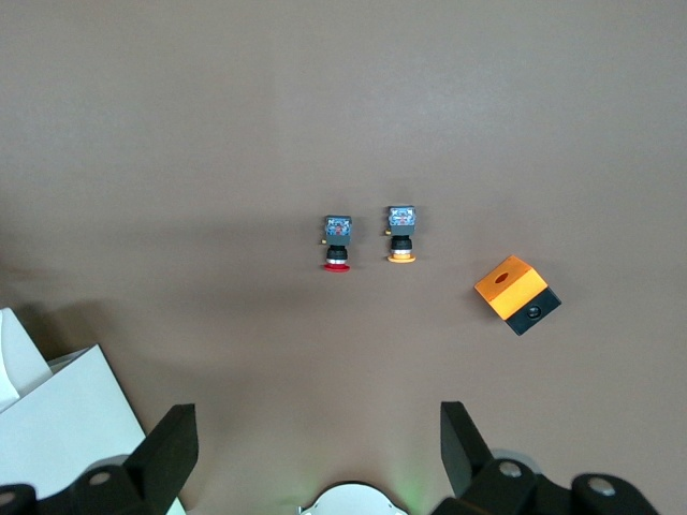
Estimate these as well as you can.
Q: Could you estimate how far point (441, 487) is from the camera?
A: Approximately 0.697 metres
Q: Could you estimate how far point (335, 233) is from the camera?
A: Approximately 0.570 metres
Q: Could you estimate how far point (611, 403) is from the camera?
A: Approximately 0.651 metres
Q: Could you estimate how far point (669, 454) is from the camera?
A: Approximately 0.668 metres
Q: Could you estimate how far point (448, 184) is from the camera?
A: Approximately 0.577 metres
